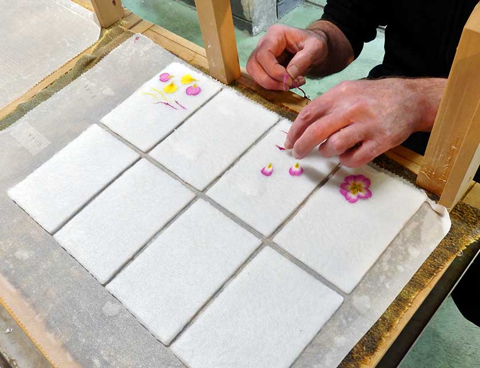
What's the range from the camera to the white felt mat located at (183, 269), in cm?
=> roughly 73.5 cm
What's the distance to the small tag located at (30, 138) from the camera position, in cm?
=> roughly 88.0 cm
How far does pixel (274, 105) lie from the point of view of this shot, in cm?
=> roughly 85.7 cm
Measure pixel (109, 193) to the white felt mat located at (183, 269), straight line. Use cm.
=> roughly 14.2 cm
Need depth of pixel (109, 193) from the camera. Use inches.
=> roughly 31.6 in
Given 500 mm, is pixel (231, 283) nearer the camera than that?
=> nope
